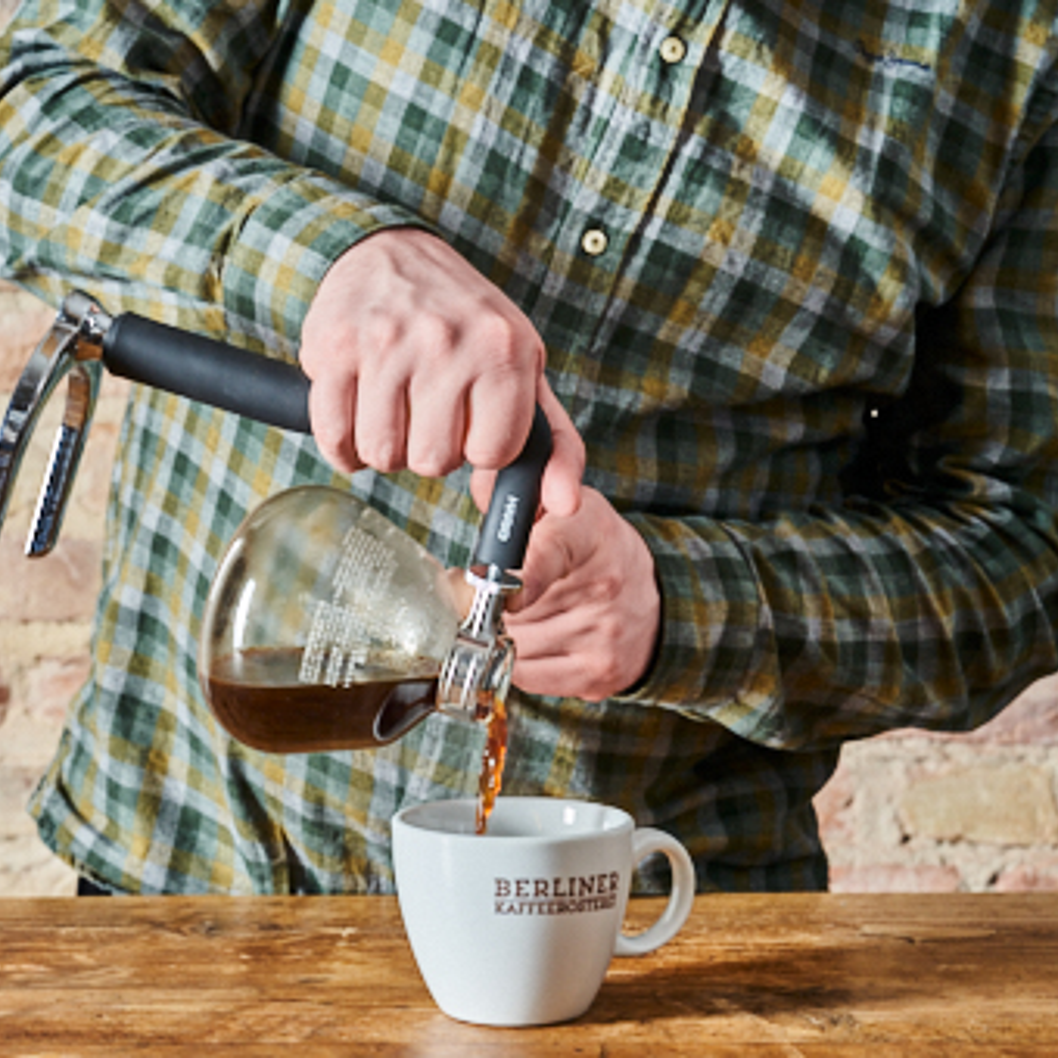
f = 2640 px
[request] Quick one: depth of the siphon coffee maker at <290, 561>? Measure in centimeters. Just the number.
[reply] 108.4
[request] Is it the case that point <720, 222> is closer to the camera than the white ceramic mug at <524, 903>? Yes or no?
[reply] No.
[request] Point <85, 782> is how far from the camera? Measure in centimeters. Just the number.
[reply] 139.5
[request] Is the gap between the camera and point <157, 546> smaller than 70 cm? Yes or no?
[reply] No.
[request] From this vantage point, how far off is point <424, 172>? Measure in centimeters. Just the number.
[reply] 127.3
